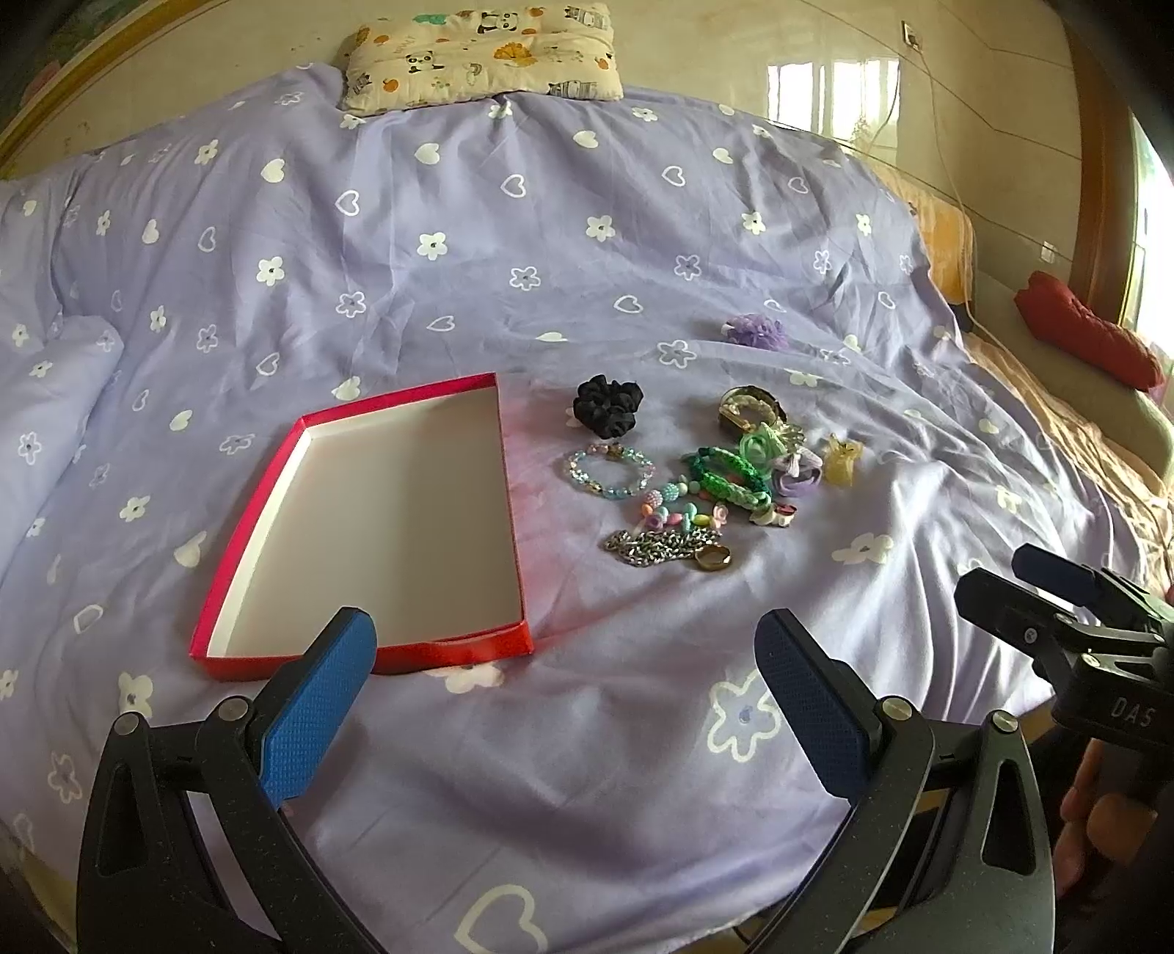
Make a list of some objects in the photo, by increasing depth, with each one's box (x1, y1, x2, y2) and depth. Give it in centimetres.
1. green hair tie: [682, 447, 772, 511], 28.5 cm
2. colorful bead bracelet: [640, 502, 728, 532], 29.0 cm
3. purple scrunchie: [772, 467, 822, 498], 30.3 cm
4. colorful bead bracelet: [642, 476, 690, 509], 30.8 cm
5. purple hair tie: [772, 446, 823, 498], 30.8 cm
6. yellow hair clip: [823, 434, 864, 487], 31.4 cm
7. red box lid: [189, 374, 533, 680], 32.0 cm
8. green hair tie: [739, 423, 805, 478], 33.9 cm
9. colorful bead bracelet: [564, 443, 655, 500], 34.2 cm
10. black scrunchie: [572, 374, 643, 439], 37.4 cm
11. gold bangle: [718, 385, 787, 439], 39.6 cm
12. purple hair tie: [723, 314, 787, 352], 48.4 cm

